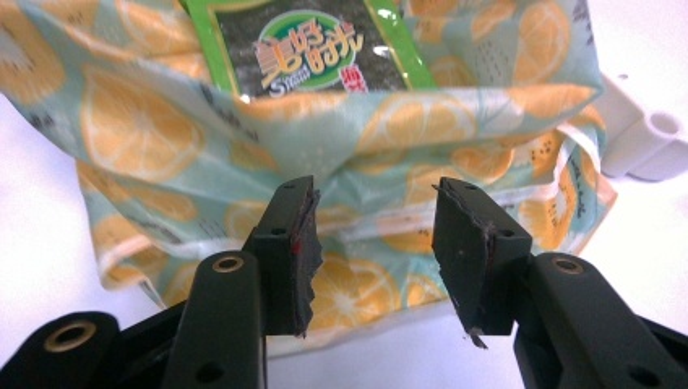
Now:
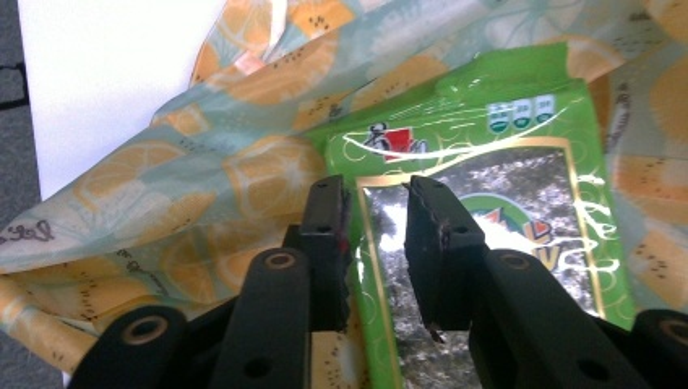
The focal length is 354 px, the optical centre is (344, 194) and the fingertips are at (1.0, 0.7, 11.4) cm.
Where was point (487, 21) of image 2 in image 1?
out of view
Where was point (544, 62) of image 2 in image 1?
out of view
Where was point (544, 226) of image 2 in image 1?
[349, 24]
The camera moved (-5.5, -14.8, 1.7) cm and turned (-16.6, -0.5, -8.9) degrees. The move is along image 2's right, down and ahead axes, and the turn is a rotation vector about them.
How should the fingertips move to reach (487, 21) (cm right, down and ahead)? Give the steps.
Match in image 1: out of view, so can't triangulate
Estimated depth ≈ 13.6 cm
Right of the camera = (x - centre x) * depth / focal length = (487 - 344) * 13.6 / 354 = 5.5 cm
Down from the camera = (y - centre y) * depth / focal length = (21 - 194) * 13.6 / 354 = -6.6 cm
Offset = (right, down, depth) - fingertips = (5.5, -6.6, 13.6) - (1.0, 0.7, 11.4) = (4.5, -7.3, 2.2) cm
Between the fingers? no
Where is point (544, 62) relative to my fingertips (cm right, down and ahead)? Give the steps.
Match in image 1: out of view, so can't triangulate
Estimated depth ≈ 14.4 cm
Right of the camera = (x - centre x) * depth / focal length = (544 - 344) * 14.4 / 354 = 8.1 cm
Down from the camera = (y - centre y) * depth / focal length = (62 - 194) * 14.4 / 354 = -5.4 cm
Offset = (right, down, depth) - fingertips = (8.1, -5.4, 14.4) - (1.0, 0.7, 11.4) = (7.1, -6.1, 3.0) cm
Between the fingers? no
